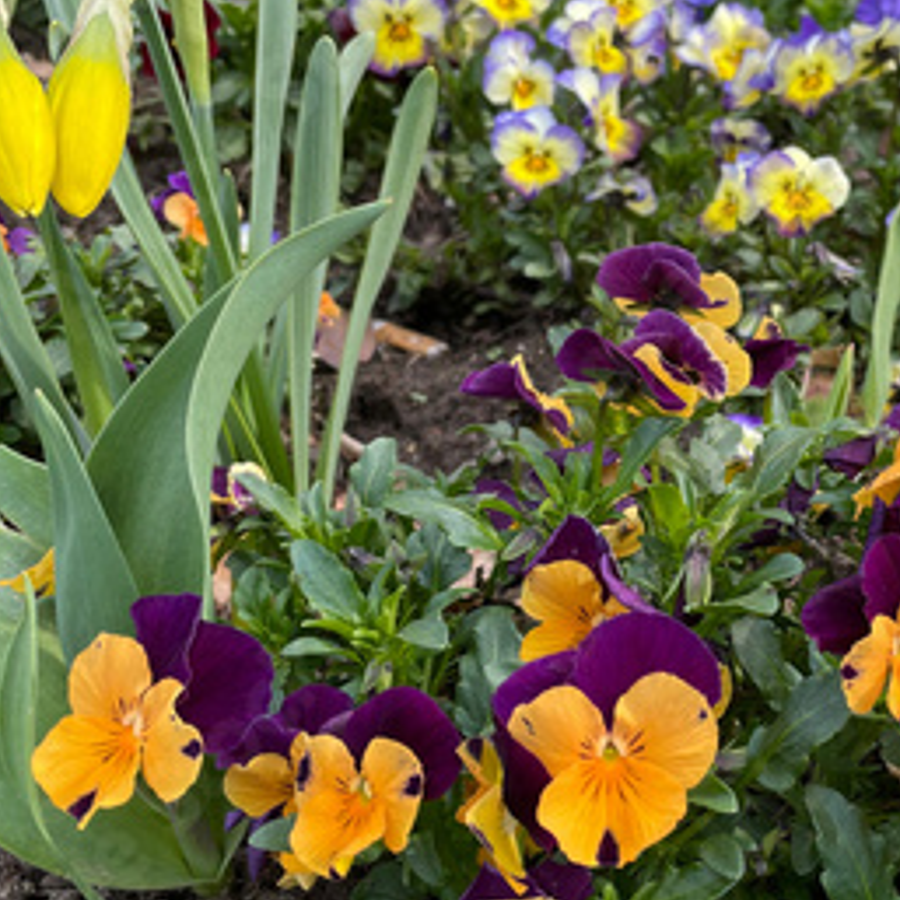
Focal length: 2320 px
Query: What width must the gripper clear to close on the orange pansy at (117, 733) in inches?
Result: about 1.6 in
Query: Does the pansy flower at (614, 737) have a width larger than 4.4 in?
Result: no
